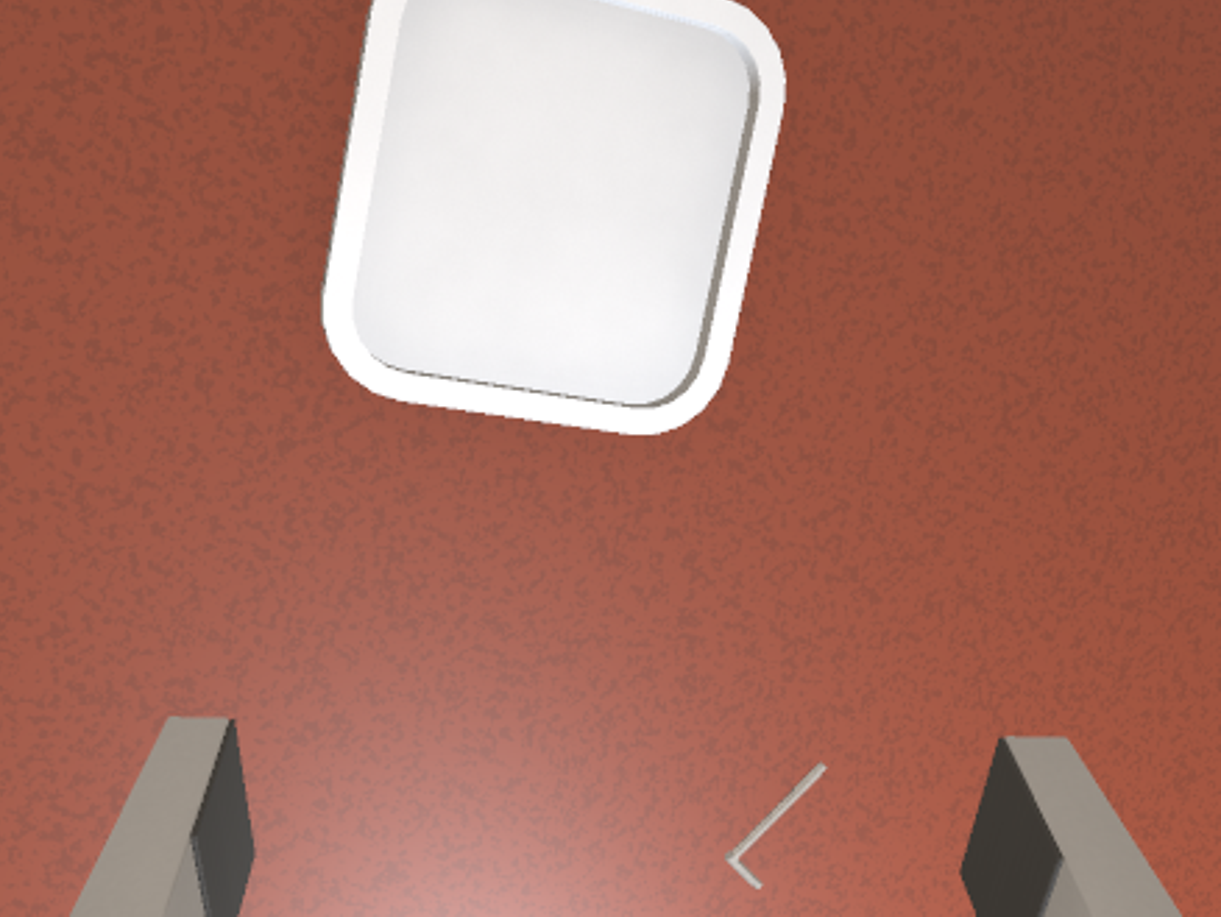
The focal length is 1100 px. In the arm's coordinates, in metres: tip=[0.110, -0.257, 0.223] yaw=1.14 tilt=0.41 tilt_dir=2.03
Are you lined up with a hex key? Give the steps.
Hex key: at (765, 823)
Spot straight below the gripper: (383, 434)
Error right in the picture ≈ 0.129 m
Error up in the picture ≈ -0.141 m
Picture right, in the arm's axes = (cos(yaw), sin(yaw)) = (cos(1.14), sin(1.14)) = (0.418, 0.909)
Picture up, in the arm's axes = (-sin(yaw), cos(yaw)) = (-0.909, 0.418)
Move = error right · picture right + error up · picture up = 0.129 · (0.418, 0.909) + (-0.141) · (-0.909, 0.418) = (0.182, 0.058) m
Goal = tip + move = (0.110, -0.257) + (0.182, 0.058) = (0.292, -0.199) m
Length of the move = √(0.182² + 0.058²) = 0.191 m
Lined up (within 0.02 m)? 0.191 ≥ 0.02, so no
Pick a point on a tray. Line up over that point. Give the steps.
Tray: at (547, 188)
Spot straight below the gripper: (383, 434)
Error right in the picture ≈ 0.048 m
Error up in the picture ≈ 0.071 m
Picture right, in the arm's axes = (cos(yaw), sin(yaw)) = (cos(1.14), sin(1.14)) = (0.418, 0.909)
Picture up, in the arm's axes = (-sin(yaw), cos(yaw)) = (-0.909, 0.418)
Move = error right · picture right + error up · picture up = 0.048 · (0.418, 0.909) + 0.071 · (-0.909, 0.418) = (-0.044, 0.073) m
Goal = tip + move = (0.110, -0.257) + (-0.044, 0.073) = (0.066, -0.184) m
Length of the move = √((-0.044)² + 0.073²) = 0.085 m
Lined up before the move (within 0.02 m)? 0.085 ≥ 0.02, so no
